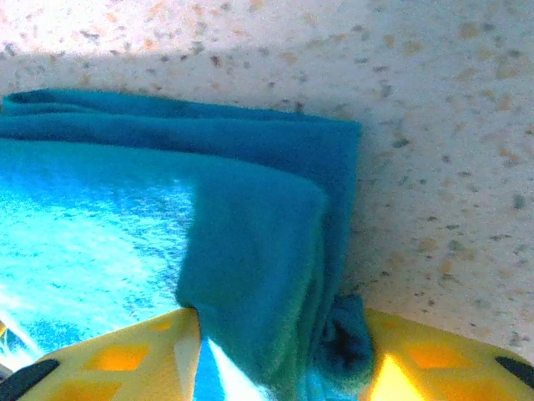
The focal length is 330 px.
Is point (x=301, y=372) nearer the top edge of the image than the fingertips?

No.

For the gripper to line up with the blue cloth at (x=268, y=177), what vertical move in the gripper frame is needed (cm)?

4.4 centimeters up.

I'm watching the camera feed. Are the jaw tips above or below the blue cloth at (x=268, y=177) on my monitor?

Below.

